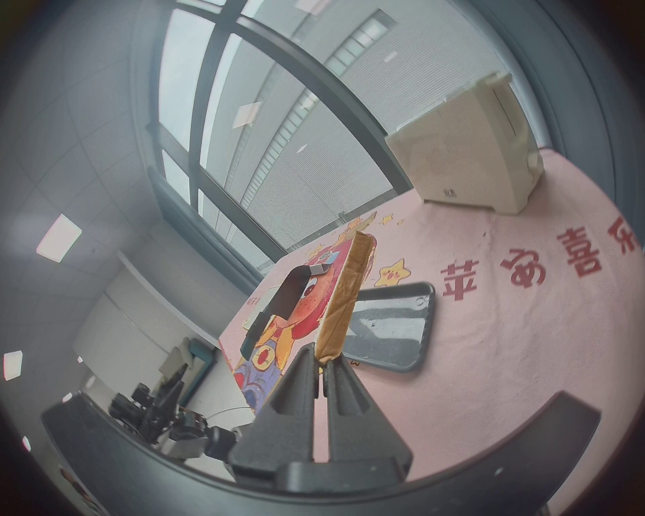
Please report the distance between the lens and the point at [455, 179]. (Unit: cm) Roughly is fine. The depth is 21 centimetres.
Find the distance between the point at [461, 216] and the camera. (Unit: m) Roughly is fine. Around 0.22 metres.
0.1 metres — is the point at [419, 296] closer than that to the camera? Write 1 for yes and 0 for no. 0
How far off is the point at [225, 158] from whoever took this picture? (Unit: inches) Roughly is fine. Around 46 inches.
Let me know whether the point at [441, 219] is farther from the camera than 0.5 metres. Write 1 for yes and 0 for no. 0
